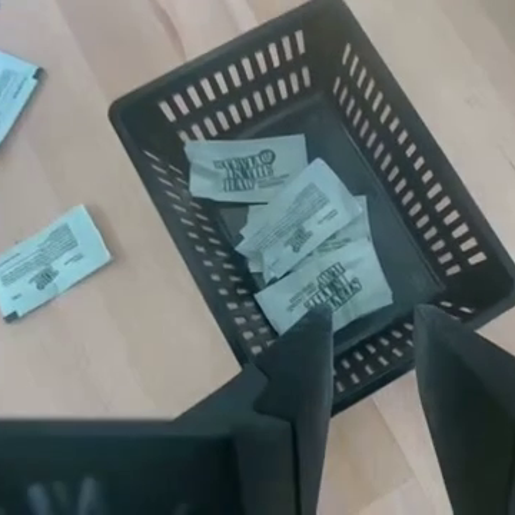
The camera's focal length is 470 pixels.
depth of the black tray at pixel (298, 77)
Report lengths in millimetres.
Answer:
235 mm
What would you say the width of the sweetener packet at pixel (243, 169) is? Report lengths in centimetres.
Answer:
3.2 cm
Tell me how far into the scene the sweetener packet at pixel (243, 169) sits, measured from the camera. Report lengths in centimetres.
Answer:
23.8 cm
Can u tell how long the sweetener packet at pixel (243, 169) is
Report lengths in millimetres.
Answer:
57 mm
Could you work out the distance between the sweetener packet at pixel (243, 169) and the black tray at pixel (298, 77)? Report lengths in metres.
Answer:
0.054 m
